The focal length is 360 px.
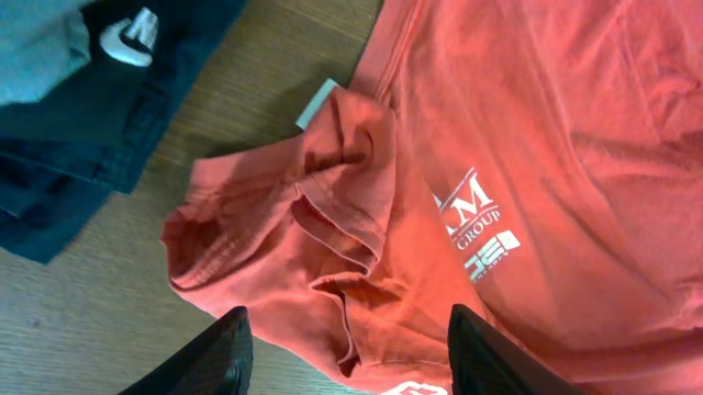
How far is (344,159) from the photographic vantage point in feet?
0.648

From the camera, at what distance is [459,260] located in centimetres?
22.3

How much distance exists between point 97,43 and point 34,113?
0.124 ft

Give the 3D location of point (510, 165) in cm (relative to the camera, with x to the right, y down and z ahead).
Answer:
(10.9, -2.3, 24.5)

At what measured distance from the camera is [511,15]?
227mm

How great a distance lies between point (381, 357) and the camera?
0.219 metres

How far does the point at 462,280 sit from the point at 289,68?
0.166m

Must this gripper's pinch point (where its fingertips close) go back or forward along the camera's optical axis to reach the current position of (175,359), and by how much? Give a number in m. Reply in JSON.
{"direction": "back", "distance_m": 0.030}

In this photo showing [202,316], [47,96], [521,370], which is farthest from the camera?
[202,316]

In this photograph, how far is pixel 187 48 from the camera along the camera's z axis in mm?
165

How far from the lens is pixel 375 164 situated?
0.633 ft

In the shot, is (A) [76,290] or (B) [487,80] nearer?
(A) [76,290]

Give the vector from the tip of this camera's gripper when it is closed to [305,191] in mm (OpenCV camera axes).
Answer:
(-22, -37, 85)

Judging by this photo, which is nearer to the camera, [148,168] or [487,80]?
[148,168]

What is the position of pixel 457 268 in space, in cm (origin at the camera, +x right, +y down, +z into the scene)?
(6.6, 4.4, 22.3)

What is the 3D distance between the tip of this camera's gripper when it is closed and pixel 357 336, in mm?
128

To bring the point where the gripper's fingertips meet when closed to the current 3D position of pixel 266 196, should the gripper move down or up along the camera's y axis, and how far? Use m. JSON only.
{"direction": "up", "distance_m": 0.034}

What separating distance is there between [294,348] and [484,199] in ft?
0.520

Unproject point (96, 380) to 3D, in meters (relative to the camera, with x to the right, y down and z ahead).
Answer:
(-0.145, 0.104, 0.200)

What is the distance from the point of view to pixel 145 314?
0.202 metres

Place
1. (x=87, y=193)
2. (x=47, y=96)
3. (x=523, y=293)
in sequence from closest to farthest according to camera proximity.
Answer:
(x=47, y=96) → (x=87, y=193) → (x=523, y=293)

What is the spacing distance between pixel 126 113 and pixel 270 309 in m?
0.130

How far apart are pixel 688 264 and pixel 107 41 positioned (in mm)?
437

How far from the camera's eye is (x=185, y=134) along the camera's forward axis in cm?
19.4

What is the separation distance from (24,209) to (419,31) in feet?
0.738

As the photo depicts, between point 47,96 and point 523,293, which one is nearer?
point 47,96

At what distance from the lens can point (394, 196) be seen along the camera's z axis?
209mm
